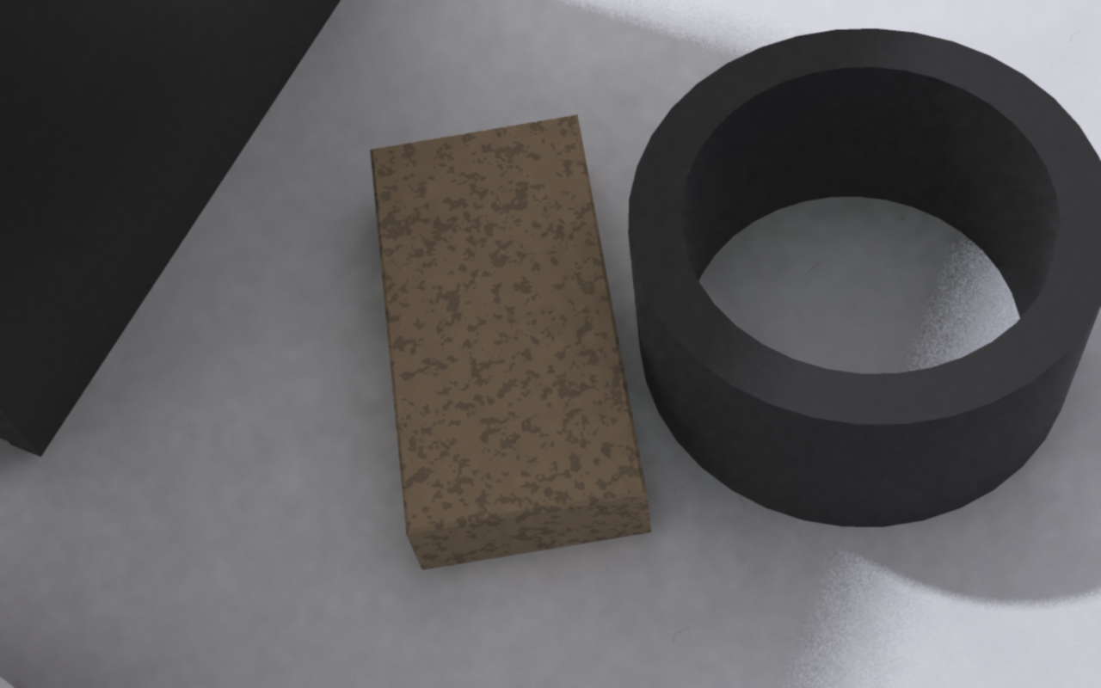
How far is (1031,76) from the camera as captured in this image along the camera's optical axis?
39.4 centimetres

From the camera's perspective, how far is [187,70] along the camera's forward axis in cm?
37.3

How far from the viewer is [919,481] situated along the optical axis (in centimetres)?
32.0

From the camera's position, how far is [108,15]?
338 mm

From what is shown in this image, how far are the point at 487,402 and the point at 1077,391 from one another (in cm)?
13.1

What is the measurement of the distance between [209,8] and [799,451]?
0.575 ft

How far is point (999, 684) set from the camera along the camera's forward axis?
0.318m

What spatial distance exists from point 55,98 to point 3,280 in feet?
0.132

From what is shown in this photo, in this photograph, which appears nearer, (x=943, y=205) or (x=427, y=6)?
(x=943, y=205)

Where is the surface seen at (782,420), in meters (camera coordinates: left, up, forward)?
(-0.045, -0.015, 0.305)

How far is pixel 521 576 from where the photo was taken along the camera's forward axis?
34.0 centimetres

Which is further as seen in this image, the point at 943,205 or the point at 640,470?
the point at 943,205

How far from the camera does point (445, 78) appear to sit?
413mm

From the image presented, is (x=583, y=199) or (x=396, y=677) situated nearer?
(x=396, y=677)

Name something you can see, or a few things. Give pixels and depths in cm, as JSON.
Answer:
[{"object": "box", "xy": [503, 347], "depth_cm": 34.6}]

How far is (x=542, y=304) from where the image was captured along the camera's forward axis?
35.0 cm

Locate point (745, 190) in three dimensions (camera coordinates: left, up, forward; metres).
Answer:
(-0.045, 0.036, 0.367)

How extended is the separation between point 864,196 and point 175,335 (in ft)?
0.558
